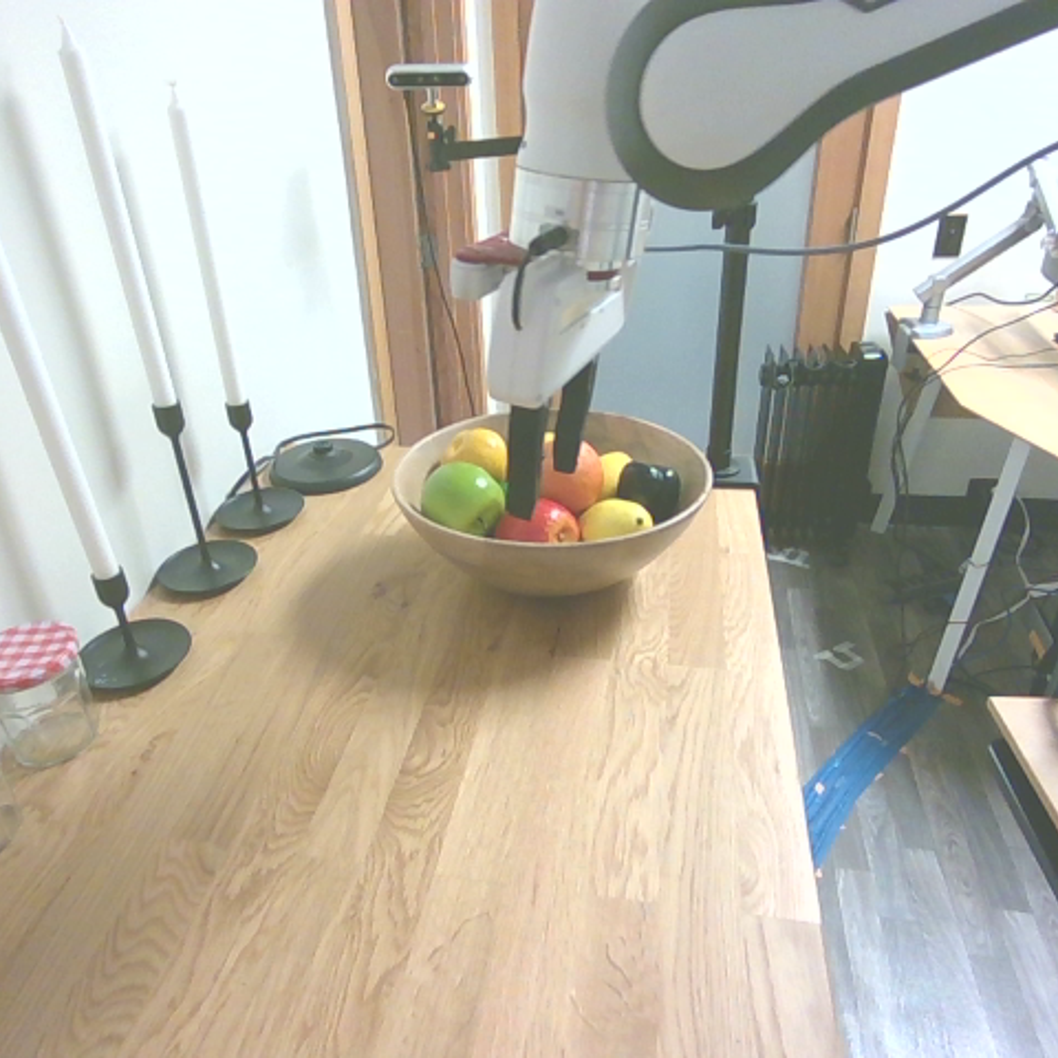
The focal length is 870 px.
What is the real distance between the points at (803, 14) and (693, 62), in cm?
4.7
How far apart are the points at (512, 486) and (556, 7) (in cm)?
28.8
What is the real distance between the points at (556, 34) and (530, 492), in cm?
27.7
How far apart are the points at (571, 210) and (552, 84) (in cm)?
6.8
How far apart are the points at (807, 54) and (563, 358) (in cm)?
21.6
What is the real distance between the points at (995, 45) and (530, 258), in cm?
23.1
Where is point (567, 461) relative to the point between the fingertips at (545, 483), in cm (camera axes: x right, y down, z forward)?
2.0, -1.9, 2.9
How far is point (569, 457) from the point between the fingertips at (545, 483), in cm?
4.1
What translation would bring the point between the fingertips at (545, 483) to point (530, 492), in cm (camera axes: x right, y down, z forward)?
-1.5, 0.9, -4.9
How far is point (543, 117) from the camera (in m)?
0.508
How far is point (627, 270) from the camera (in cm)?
63.5
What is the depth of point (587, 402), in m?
0.661
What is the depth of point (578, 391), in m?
0.654
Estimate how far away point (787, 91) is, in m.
0.380
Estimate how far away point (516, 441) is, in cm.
58.4
